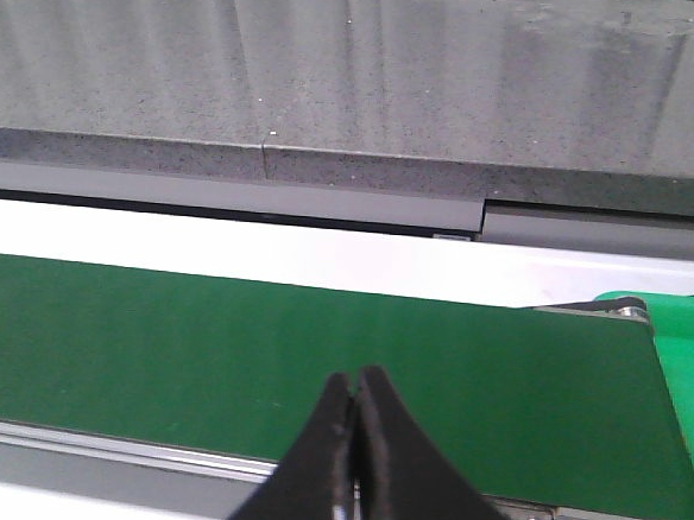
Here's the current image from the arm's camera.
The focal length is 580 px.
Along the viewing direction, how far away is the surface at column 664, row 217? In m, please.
roughly 0.539 meters

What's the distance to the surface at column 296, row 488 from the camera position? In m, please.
roughly 0.074 meters

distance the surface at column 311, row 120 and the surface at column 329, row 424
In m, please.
roughly 0.538 meters

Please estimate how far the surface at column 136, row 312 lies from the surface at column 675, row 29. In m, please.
roughly 0.816 meters

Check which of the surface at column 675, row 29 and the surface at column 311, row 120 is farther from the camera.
the surface at column 675, row 29

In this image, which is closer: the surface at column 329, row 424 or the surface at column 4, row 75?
the surface at column 329, row 424

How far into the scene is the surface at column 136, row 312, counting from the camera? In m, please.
roughly 0.419 meters

